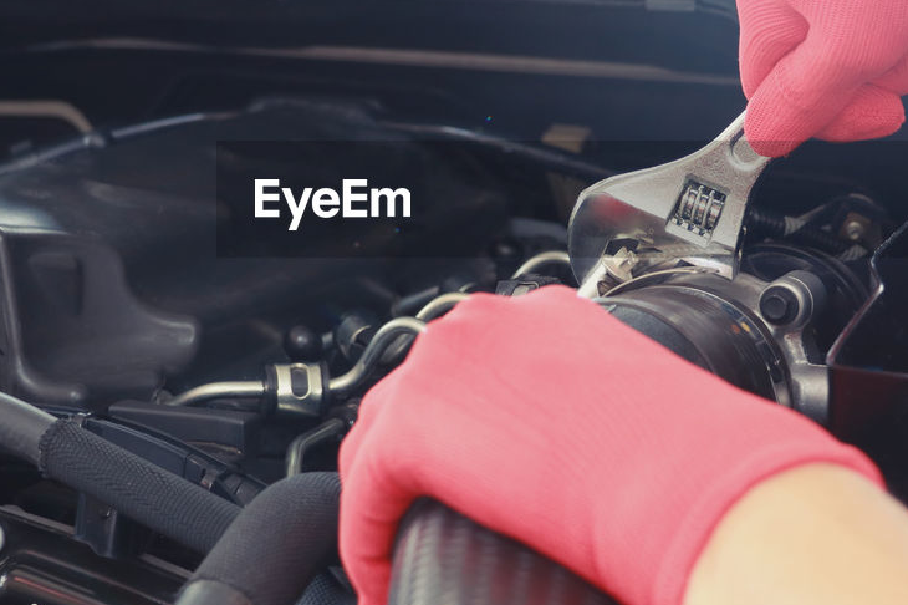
The range from the camera to the red work glove at (564, 450) is 706 mm.
The camera sees the black engine component at (142, 250) at a depth of 1091 mm.
The camera is separated from the surface at (139, 62) by 1301 mm.
